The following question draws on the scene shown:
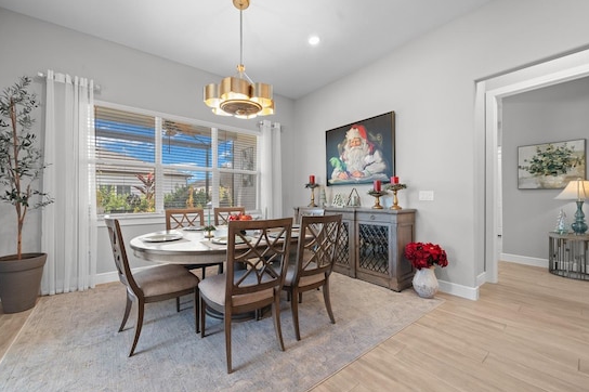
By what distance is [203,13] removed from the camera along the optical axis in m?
2.65

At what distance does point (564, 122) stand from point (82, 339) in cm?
613

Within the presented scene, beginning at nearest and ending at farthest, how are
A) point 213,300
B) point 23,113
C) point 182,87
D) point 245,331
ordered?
point 213,300 → point 245,331 → point 23,113 → point 182,87

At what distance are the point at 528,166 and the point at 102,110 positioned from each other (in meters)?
6.08

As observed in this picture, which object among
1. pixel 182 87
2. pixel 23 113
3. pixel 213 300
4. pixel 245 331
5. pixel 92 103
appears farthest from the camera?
pixel 182 87

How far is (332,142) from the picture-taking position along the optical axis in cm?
425

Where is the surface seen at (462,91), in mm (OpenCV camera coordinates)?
(1775, -1101, 2856)

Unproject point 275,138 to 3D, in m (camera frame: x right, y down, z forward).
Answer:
(-0.35, -1.03, 4.63)

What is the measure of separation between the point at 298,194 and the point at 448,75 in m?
2.86

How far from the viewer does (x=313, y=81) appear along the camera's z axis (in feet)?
14.1

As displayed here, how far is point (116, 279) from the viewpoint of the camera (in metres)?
3.11

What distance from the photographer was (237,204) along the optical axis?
432cm

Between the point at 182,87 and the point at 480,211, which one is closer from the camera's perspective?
the point at 480,211

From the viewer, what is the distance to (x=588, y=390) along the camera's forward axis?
1.46 metres

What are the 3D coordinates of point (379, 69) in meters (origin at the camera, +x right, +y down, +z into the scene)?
(1.15, -1.72, 3.63)

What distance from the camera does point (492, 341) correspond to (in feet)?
6.34

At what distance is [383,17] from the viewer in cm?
284

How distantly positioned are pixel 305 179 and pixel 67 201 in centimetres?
344

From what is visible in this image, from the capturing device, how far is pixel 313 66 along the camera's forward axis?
3.80 m

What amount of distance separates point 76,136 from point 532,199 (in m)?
6.29

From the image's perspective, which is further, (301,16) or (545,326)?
(301,16)

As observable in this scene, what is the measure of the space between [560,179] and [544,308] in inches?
91.1
